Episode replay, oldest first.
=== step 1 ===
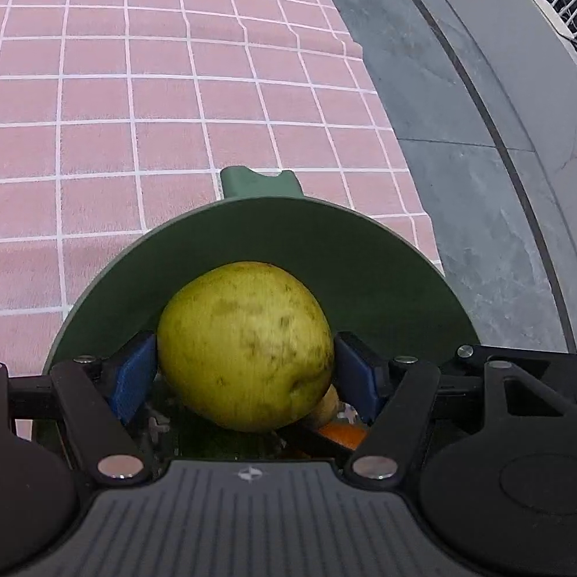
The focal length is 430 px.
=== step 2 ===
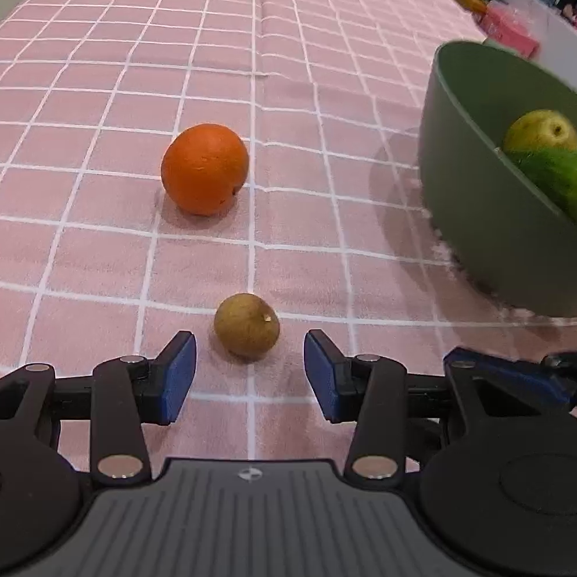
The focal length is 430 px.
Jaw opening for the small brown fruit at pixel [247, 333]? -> 1.0 inches
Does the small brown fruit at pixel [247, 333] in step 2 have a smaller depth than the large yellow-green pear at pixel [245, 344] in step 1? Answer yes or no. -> no
